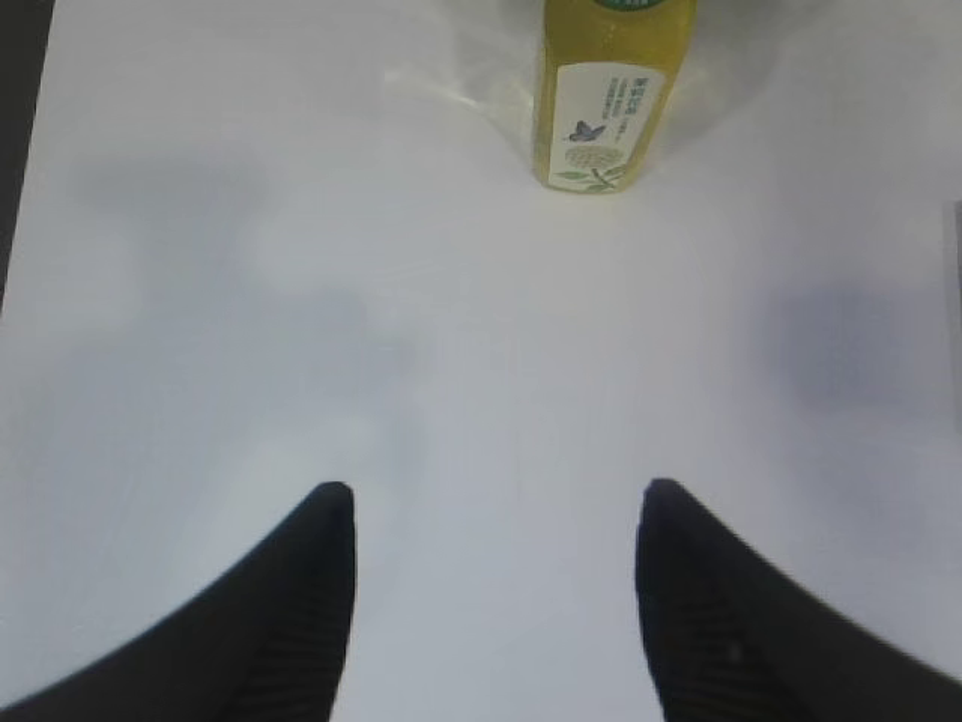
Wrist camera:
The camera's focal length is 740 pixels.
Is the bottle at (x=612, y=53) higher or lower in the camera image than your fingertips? The bottle at (x=612, y=53) is higher in the camera image.
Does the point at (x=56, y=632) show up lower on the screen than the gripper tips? Yes.
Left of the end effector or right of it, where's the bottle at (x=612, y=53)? It's right for the bottle at (x=612, y=53).
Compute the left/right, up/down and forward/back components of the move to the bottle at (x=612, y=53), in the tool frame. It's 4.8 centimeters to the right, 7.2 centimeters up and 21.1 centimeters forward in the gripper's frame.
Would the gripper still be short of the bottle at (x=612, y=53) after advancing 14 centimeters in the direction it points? yes
